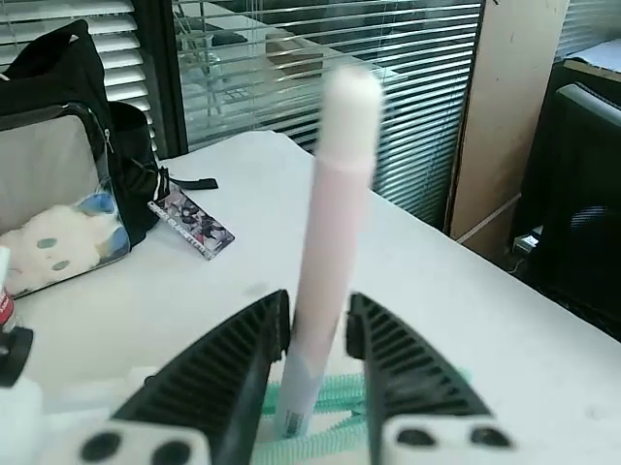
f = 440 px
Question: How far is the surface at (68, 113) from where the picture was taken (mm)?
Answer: 406mm

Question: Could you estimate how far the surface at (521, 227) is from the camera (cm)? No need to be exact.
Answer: 170cm

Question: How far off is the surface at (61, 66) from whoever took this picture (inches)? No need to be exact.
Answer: 17in

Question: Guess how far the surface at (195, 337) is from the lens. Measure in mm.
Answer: 435mm

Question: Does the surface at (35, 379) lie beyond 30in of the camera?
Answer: no

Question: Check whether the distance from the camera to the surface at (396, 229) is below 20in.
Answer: no

